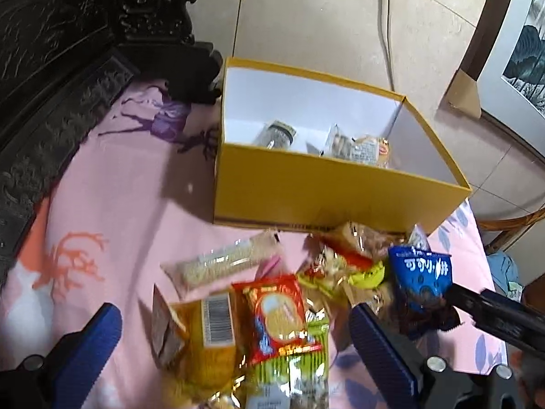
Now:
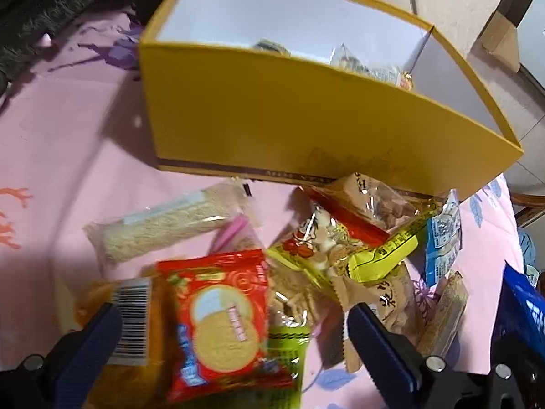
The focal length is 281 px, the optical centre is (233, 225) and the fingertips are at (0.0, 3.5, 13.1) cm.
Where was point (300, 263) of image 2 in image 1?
[316, 283]
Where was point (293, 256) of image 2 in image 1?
[312, 279]
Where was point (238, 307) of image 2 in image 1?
[287, 304]
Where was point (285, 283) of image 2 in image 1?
[309, 295]
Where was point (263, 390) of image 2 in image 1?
[306, 358]
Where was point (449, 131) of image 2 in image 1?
[413, 189]
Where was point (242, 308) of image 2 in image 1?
[289, 304]
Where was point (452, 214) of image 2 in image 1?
[418, 243]
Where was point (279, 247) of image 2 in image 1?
[302, 274]
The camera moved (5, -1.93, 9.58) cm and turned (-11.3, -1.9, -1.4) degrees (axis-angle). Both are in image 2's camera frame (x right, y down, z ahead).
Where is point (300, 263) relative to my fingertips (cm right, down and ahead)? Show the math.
Same point in image 1: (316, 283)
Lens distortion: too large to triangulate
Depth by eye ≈ 19.1 cm
Right of the camera ≈ 4.7 cm
Down from the camera ≈ 2.7 cm
Offset = (right, down, depth) − fingertips = (4.7, 2.7, 19.1) − (0.0, 3.5, 13.1) = (4.7, -0.8, 6.0) cm
Between the fingers? no
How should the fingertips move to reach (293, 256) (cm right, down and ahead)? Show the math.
Same point in image 1: (312, 279)
Lens distortion: too large to triangulate
Depth by eye ≈ 19.2 cm
Right of the camera = (x − centre x) × depth ÷ focal length = (293 − 233) × 19.2 ÷ 281 = 4.1 cm
Down from the camera = (y − centre y) × depth ÷ focal length = (256 − 225) × 19.2 ÷ 281 = 2.1 cm
Offset = (right, down, depth) − fingertips = (4.1, 2.1, 19.2) − (0.0, 3.5, 13.1) = (4.1, -1.4, 6.1) cm
Between the fingers? no
